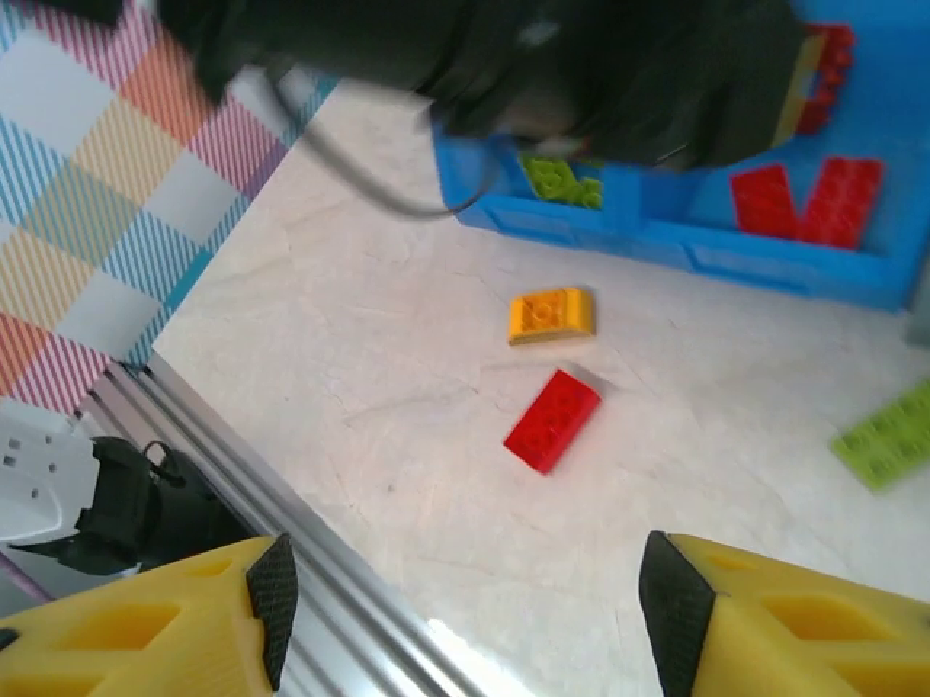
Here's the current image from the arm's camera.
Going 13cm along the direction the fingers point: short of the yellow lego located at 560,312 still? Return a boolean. True
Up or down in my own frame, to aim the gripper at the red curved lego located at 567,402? down
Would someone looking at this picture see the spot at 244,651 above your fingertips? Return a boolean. False
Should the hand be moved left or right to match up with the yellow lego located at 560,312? right
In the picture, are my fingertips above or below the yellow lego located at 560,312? Below
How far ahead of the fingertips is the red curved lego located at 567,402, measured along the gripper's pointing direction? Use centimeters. 25.1
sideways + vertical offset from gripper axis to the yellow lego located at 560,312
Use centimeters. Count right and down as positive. (6.9, 8.2)
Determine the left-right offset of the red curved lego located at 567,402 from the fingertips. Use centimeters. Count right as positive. 6.8
